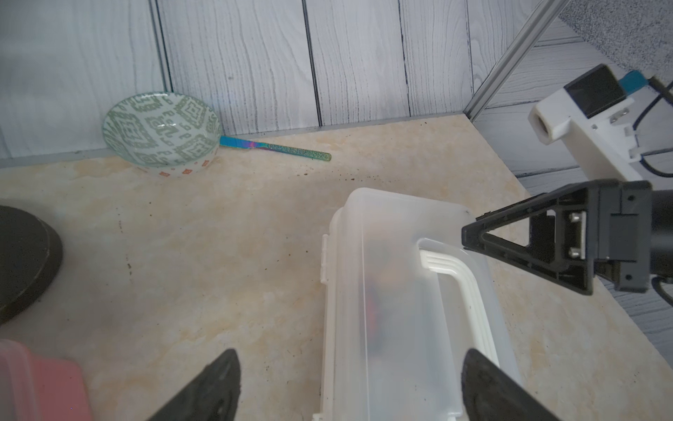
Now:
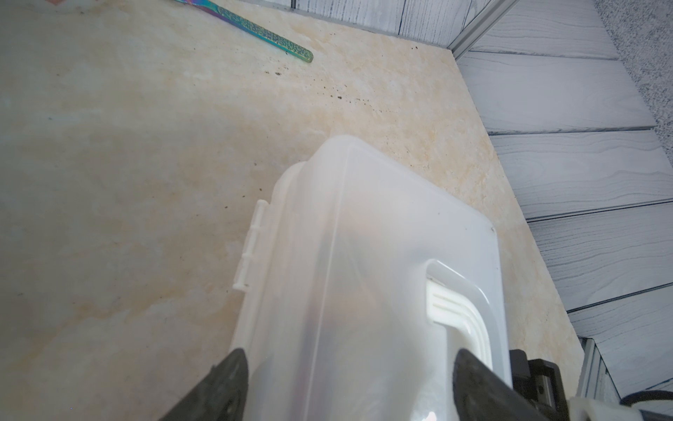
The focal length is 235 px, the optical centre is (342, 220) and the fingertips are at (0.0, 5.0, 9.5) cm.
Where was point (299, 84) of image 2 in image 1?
[320, 177]
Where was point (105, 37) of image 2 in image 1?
[209, 179]
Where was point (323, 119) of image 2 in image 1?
[338, 197]
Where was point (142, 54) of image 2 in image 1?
[225, 184]
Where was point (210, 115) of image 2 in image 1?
[260, 211]
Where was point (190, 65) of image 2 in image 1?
[250, 183]
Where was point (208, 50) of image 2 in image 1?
[261, 171]
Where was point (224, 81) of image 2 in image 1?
[270, 187]
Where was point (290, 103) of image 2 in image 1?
[313, 192]
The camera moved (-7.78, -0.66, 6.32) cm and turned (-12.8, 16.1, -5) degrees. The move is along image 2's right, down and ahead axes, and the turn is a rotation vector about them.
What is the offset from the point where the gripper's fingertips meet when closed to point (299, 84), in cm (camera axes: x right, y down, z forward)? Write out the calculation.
In image 1: (320, 177)
Lens distortion: small
Corrected for the turn = (320, 177) rotated by (12.8, -16.1, 5) degrees = (252, 109)
Shift in x = 252 - 299 = -47 px
Pixels from centre = 252 - 342 = -90 px
Depth = (focal length · move right - pixels from centre · move ahead) / shift = (235 · (-7.78) - (-90) · 6.32) / (-47) = (-1828.3 - (-568.8)) / (-47) = -1259.5 / (-47) = 26.8 cm
Right of the camera ≈ -5.0 cm
Down from the camera ≈ -14.6 cm
Offset = (right, down, depth) - fingertips = (-5.0, -14.6, 26.8) - (0.0, 5.0, 9.5) = (-5.0, -19.6, 17.3) cm
Would the fingertips close on that exact spot? no
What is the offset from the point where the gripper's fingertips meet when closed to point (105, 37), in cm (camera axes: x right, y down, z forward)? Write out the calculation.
In image 1: (209, 179)
Lens distortion: small, but non-square pixels can throw off triangulation
Depth by eye ≈ 17.8 cm
Right of the camera ≈ -18.0 cm
Down from the camera ≈ -13.0 cm
Offset = (right, down, depth) - fingertips = (-18.0, -13.0, 17.8) - (0.0, 5.0, 9.5) = (-18.0, -18.0, 8.3) cm
Would the fingertips close on that exact spot? no
